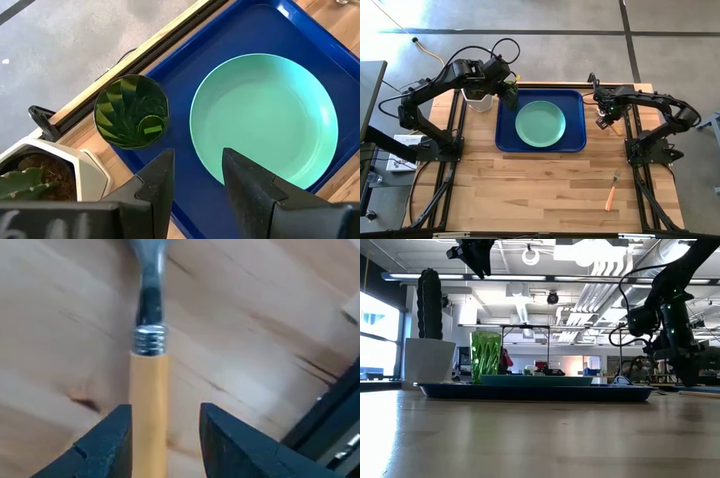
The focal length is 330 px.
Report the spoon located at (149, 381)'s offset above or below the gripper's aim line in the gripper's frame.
up: 0.5 cm
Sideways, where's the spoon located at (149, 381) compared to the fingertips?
left: 0.5 cm
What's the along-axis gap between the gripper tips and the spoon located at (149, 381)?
~1.7 cm
